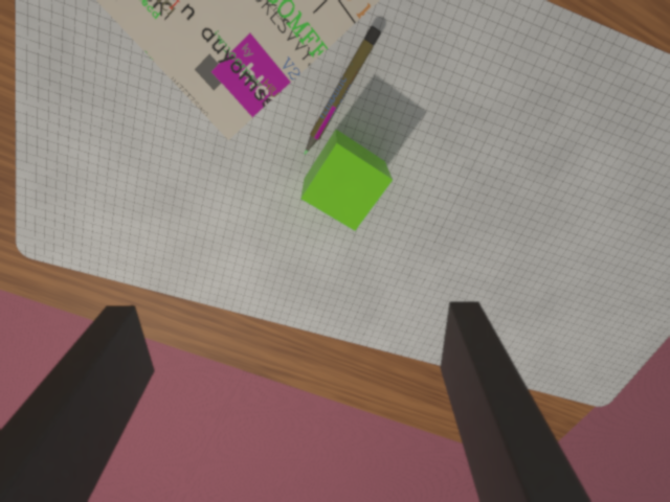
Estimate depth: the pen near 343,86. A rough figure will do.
35 centimeters
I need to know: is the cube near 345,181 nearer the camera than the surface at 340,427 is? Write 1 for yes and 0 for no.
1
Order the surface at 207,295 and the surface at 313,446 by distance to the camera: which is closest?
the surface at 207,295
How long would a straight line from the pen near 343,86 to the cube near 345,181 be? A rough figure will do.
8 centimeters
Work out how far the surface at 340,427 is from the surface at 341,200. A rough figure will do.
156 centimeters
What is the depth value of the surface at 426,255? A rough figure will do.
43 centimeters
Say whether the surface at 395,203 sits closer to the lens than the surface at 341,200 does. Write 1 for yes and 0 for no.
0
